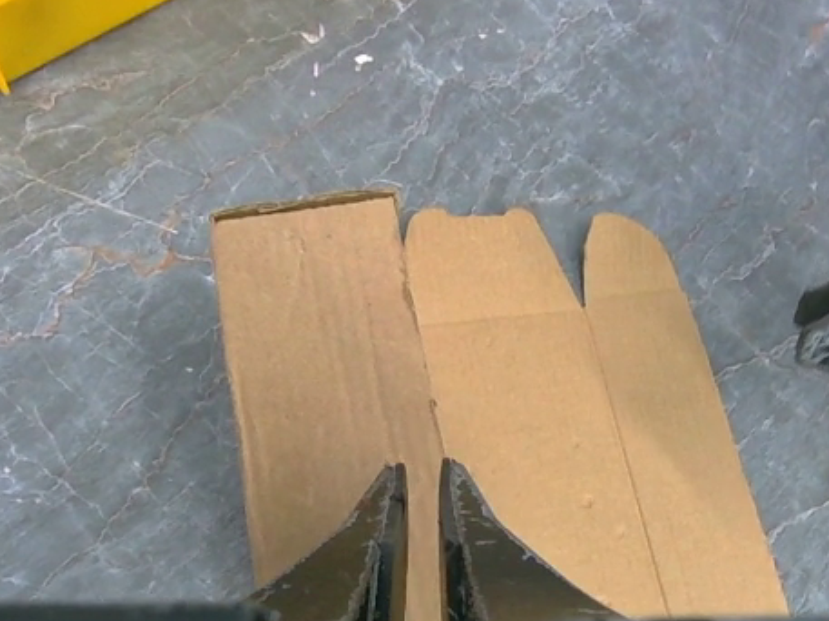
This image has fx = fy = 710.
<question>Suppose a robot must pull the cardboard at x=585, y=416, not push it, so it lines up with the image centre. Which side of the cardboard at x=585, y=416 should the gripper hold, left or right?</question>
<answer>left</answer>
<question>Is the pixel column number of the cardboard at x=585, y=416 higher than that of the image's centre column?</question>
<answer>yes</answer>
